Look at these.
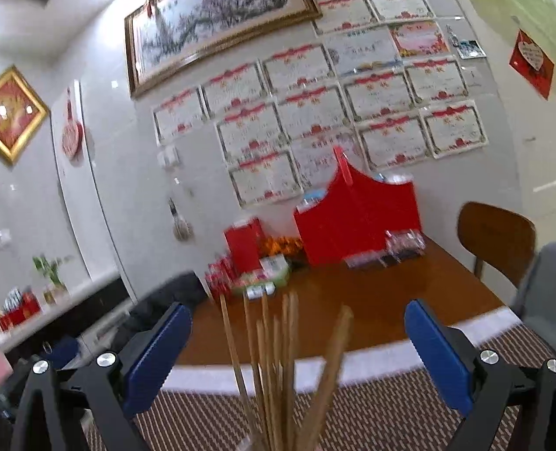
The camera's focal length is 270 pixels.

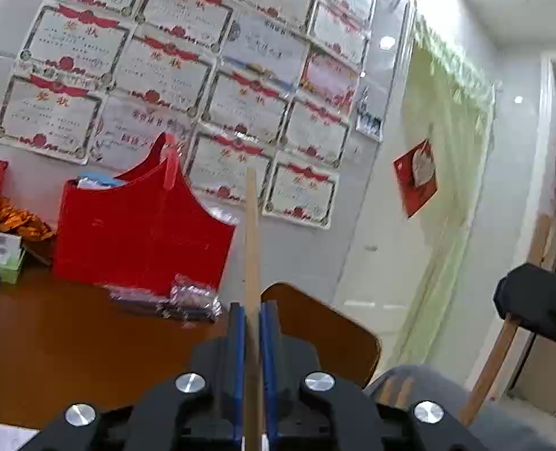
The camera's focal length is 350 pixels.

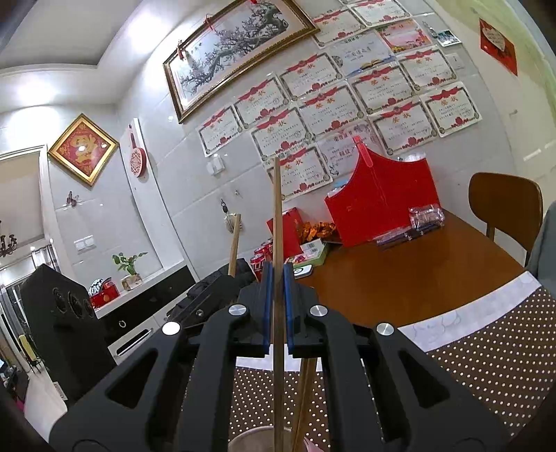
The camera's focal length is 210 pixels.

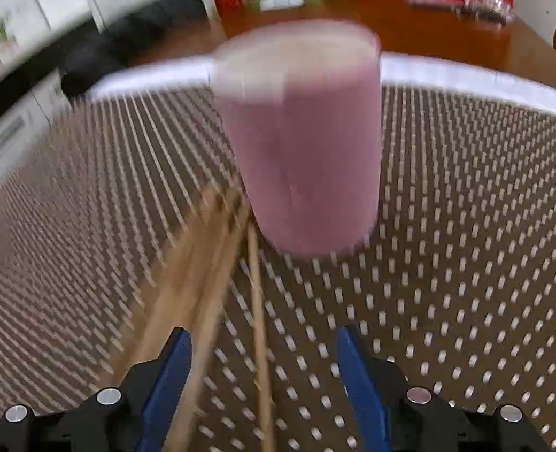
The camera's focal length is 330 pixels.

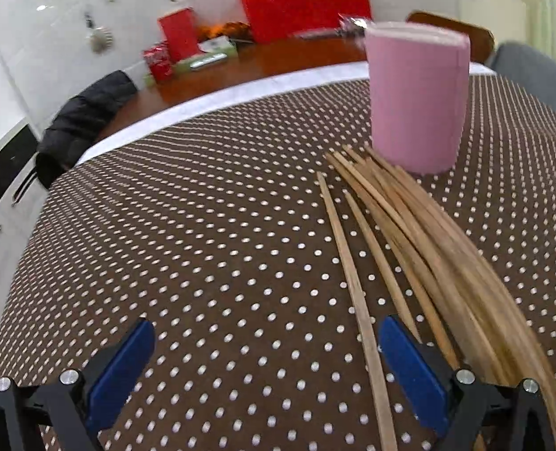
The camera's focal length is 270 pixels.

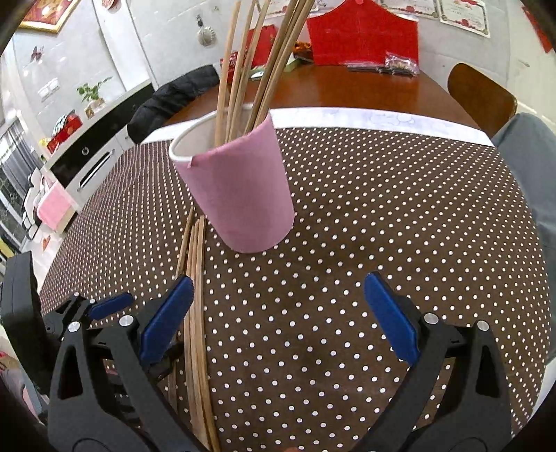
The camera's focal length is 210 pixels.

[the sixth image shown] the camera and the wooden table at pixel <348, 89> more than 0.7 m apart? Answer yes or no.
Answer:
No.
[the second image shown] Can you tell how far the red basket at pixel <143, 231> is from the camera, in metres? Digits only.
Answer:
0.719
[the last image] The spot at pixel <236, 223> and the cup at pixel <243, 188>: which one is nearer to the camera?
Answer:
cup at pixel <243, 188>
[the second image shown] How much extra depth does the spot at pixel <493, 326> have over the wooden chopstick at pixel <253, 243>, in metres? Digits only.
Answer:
1.499
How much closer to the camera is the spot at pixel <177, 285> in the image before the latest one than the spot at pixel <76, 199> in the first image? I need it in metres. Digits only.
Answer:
1.081
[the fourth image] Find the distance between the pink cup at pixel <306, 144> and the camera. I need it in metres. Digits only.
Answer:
0.132
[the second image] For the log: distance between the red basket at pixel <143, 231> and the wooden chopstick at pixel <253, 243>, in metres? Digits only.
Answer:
0.635
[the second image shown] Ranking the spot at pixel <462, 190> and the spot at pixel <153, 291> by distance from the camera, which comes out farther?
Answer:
spot at pixel <462, 190>
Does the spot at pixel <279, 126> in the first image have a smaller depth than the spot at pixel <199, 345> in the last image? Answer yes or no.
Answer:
No.
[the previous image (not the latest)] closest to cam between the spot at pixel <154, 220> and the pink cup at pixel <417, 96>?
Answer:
pink cup at pixel <417, 96>
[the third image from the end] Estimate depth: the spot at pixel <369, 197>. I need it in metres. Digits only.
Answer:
0.167
